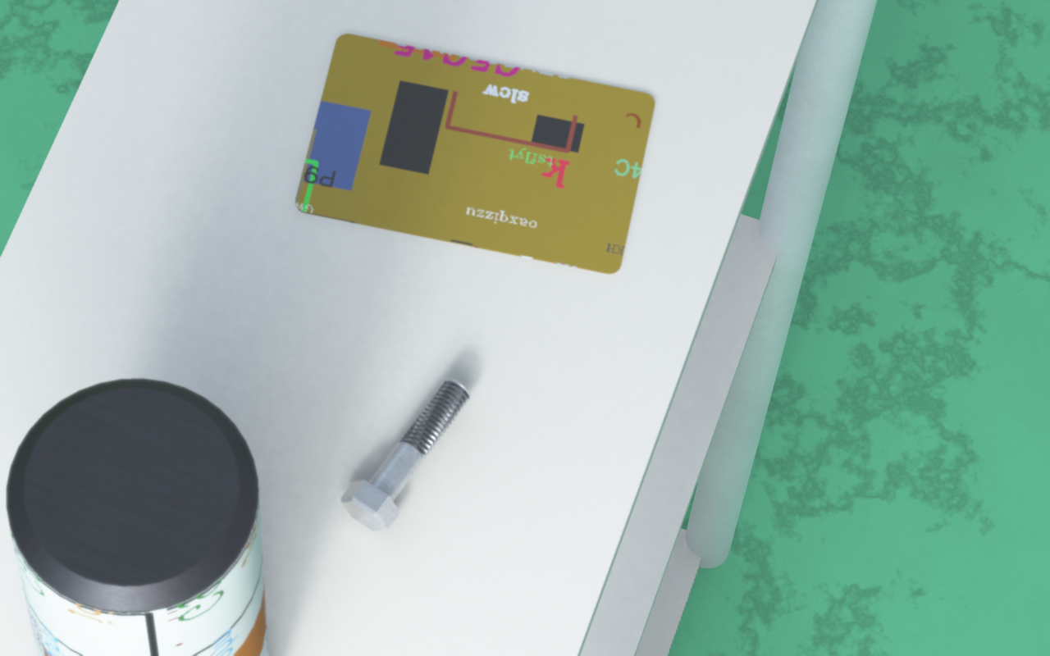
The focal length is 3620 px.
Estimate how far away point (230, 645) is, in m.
0.795
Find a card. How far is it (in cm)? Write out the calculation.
Location: (477, 153)
Edges: (315, 120), (637, 185)
Apparent size = sqrt((637 - 315)^2 + (185 - 120)^2) = 328 px
True size: about 8.6 cm
Depth = focal length * true size / apparent size = 3620 * 8.6 / 328 = 94.9 cm
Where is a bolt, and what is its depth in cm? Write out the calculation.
Location: (404, 460)
Edges: (358, 521), (461, 384)
Apparent size = sqrt((461 - 358)^2 + (521 - 384)^2) = 171 px
True size: about 4.4 cm
Depth = focal length * true size / apparent size = 3620 * 4.4 / 171 = 93.1 cm
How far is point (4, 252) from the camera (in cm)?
92.7
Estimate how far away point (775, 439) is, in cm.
157.3
